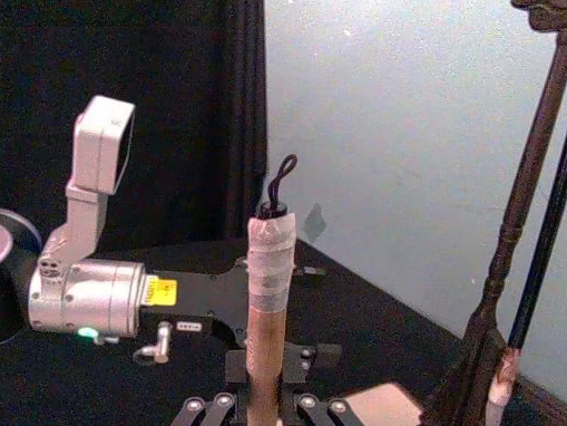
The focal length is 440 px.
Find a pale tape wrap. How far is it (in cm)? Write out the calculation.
Position in the image: (273, 236)
Endpoints: (247, 261), (293, 263)
Size in the image = sqrt((293 - 247)^2 + (263 - 261)^2) = 46 px
Real size: about 1.3 cm
Depth = focal length * real size / size in the image = 440 * 1.3 / 46 = 12.4 cm
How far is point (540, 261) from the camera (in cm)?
26.1
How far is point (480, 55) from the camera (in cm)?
48.2
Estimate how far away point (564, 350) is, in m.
0.432
